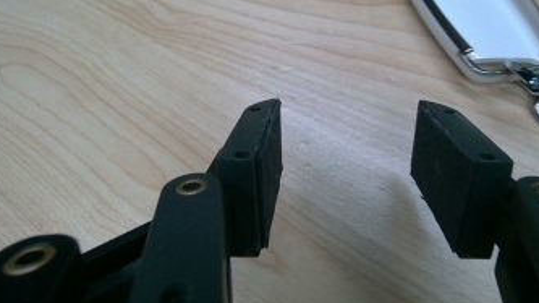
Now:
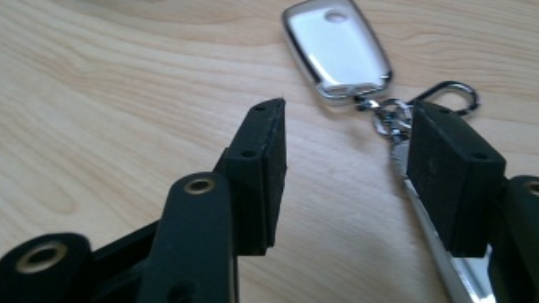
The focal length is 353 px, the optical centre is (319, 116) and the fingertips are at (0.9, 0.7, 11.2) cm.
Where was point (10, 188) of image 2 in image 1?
[91, 153]
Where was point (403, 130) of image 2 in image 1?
out of view
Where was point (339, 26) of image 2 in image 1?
out of view
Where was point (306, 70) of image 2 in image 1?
[446, 37]
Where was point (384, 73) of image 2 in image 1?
out of view
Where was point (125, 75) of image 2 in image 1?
[215, 30]
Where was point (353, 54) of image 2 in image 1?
[501, 22]
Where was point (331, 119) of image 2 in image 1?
[473, 99]
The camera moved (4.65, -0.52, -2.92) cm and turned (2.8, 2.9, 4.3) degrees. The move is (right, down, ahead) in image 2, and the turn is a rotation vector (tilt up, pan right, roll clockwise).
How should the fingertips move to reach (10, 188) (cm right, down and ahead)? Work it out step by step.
Same point in image 1: (91, 153)
Lens distortion: small
With the camera's turn undone = (91, 153) rotated by (-2.8, -2.9, -4.3) degrees = (67, 191)
Disparity in x = 67 - 10 = 57 px
Pixels from centre = 67 - 319 = -252 px
Depth = (focal length * move right - pixels from centre * move ahead) / disparity = (353 * 4.65 - (-252) * (-2.92)) / 57 = (1641.45 - 735.84) / 57 = 905.61 / 57 = 15.9 cm
Right of the camera: about -14.1 cm
Down from the camera: about 3.3 cm
Offset = (right, down, depth) - fingertips = (-14.1, 3.3, 15.9) - (0.9, 0.7, 11.2) = (-15.0, 2.6, 4.7) cm
Between the fingers? no
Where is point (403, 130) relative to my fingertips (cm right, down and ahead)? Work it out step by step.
Same point in image 1: out of view, so can't triangulate
Depth: about 15.4 cm
Right of the camera = (x - centre x) * depth / focal length = (403 - 319) * 15.4 / 353 = 3.7 cm
Down from the camera = (y - centre y) * depth / focal length = (130 - 116) * 15.4 / 353 = 0.6 cm
Offset = (right, down, depth) - fingertips = (3.7, 0.6, 15.4) - (0.9, 0.7, 11.2) = (2.8, -0.1, 4.2) cm
Between the fingers? no
